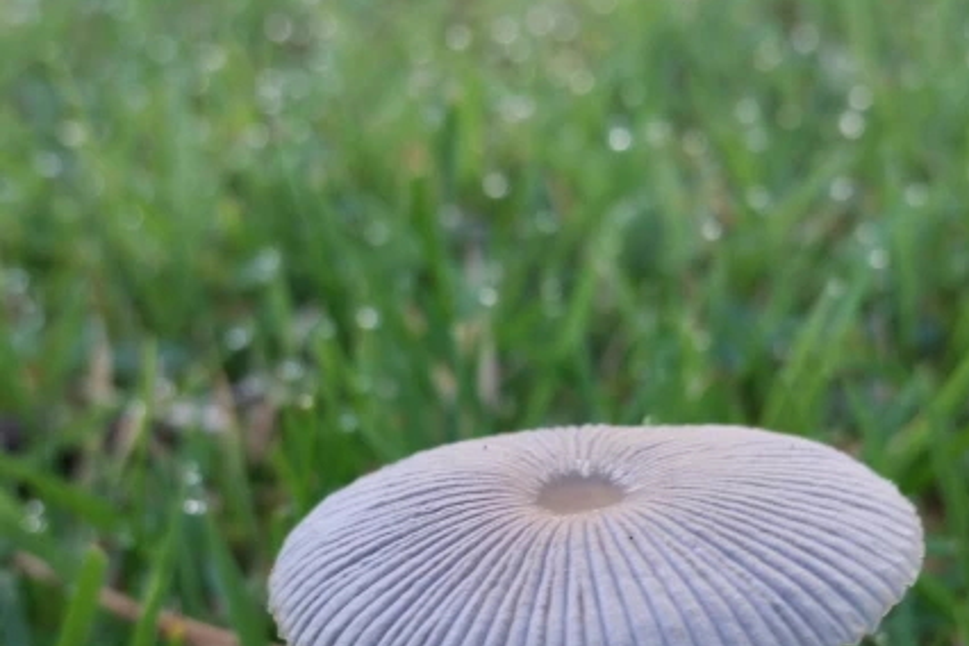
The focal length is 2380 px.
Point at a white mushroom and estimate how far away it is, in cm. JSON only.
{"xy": [599, 590], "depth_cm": 11.8}
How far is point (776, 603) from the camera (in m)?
0.117
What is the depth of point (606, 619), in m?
0.116
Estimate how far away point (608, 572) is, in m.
0.119
